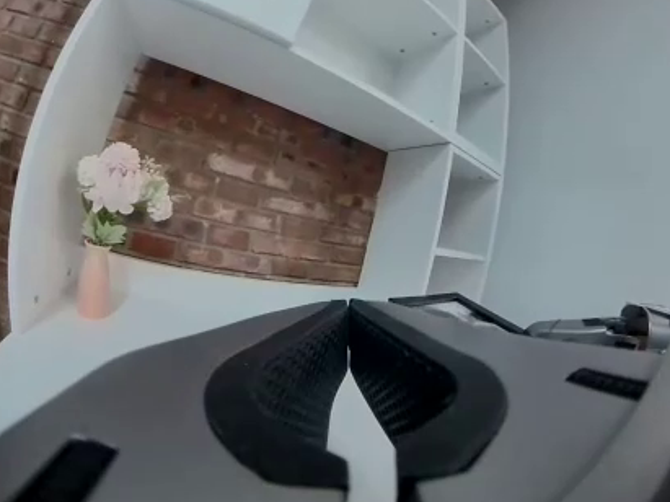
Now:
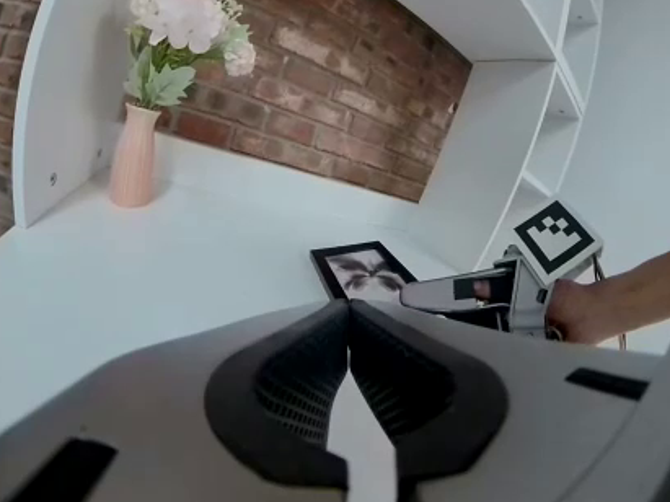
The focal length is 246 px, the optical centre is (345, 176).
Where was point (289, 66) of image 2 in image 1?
[220, 185]
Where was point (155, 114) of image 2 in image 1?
[107, 248]
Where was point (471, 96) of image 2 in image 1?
[390, 182]
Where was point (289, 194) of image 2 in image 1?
[229, 297]
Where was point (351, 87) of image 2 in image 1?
[278, 194]
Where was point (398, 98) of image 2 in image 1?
[324, 195]
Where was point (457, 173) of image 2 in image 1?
[383, 257]
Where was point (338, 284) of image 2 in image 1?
hidden
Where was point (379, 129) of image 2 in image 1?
[310, 226]
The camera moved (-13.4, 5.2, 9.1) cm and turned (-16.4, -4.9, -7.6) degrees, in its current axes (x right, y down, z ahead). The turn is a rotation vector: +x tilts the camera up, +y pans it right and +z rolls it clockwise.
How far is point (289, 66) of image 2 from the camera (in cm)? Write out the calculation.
In image 1: (220, 185)
Lens distortion: too large to triangulate
Depth ≈ 49.4 cm
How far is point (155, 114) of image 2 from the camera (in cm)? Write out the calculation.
In image 1: (107, 248)
Lens distortion: too large to triangulate
Depth ≈ 26.4 cm
